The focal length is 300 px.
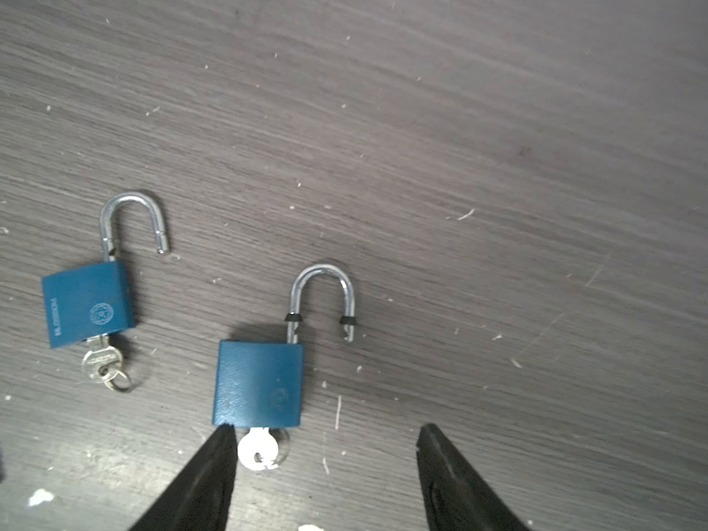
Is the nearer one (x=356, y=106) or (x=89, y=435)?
(x=89, y=435)

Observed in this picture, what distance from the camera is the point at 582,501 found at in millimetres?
182

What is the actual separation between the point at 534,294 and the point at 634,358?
72 mm

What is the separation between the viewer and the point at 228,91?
0.181m

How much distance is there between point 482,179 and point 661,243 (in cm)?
12.8

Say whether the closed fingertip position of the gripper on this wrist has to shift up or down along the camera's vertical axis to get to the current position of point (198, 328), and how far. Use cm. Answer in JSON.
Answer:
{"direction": "up", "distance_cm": 1.9}

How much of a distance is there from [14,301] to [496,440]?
277mm

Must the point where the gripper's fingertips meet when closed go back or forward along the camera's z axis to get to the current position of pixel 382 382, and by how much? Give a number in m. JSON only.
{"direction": "forward", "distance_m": 0.077}

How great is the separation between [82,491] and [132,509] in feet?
0.088

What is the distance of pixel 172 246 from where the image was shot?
0.533 feet

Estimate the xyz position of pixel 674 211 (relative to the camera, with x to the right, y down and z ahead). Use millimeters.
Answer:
(217, -35, 223)

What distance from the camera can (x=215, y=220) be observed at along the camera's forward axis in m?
0.168

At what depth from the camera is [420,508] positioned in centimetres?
16.4

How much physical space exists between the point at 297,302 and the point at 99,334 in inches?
3.90

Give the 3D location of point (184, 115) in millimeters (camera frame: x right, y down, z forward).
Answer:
(-104, -86, 174)

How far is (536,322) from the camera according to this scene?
193mm

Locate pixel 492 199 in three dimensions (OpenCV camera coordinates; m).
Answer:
(0.088, -0.040, 0.201)

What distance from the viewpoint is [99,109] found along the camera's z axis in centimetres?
16.6

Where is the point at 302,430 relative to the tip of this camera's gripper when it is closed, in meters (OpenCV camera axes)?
(-0.019, 0.033, 0.066)

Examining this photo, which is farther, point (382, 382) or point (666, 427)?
point (666, 427)

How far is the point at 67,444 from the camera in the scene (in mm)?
140

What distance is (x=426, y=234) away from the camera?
0.622ft

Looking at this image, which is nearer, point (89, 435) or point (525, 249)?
point (89, 435)

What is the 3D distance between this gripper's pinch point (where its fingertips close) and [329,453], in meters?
0.080

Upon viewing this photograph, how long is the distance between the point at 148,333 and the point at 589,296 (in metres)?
0.267
